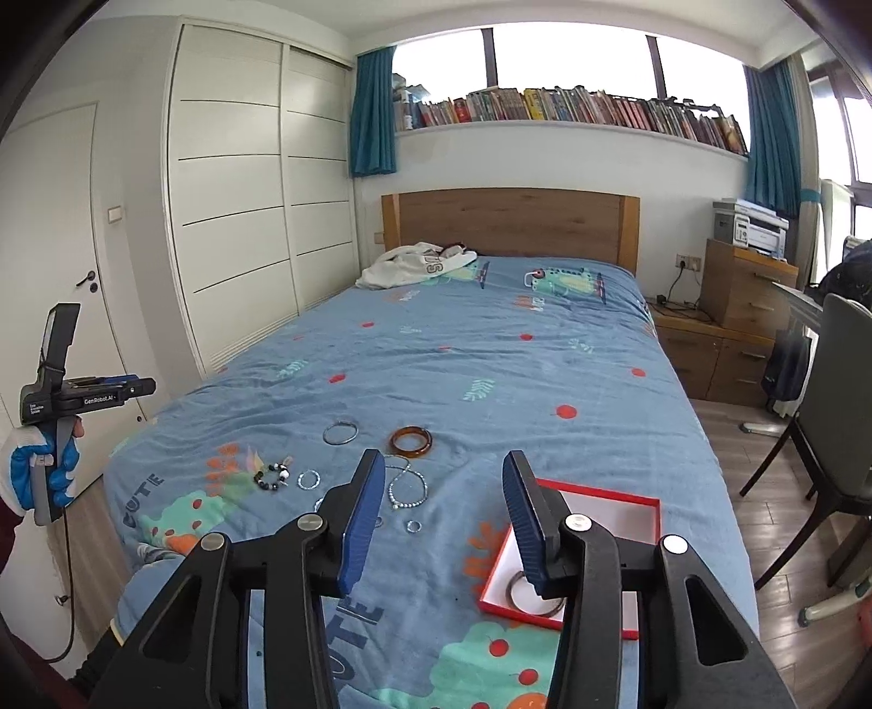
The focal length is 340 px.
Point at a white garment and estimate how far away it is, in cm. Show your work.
Location: (404, 264)
Endpoints: (361, 274), (472, 251)
Span in pixels = √((472 - 361)² + (274 - 251)²) = 113 px
Physical span ≈ 60.5 cm
Distance from the camera = focal length × physical span / span in pixels = 340 × 60.5 / 113 = 182.0 cm
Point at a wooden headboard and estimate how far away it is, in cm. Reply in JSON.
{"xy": [495, 220], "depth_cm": 179.2}
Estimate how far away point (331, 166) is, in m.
1.780
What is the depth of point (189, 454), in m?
0.576
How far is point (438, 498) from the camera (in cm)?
47.9
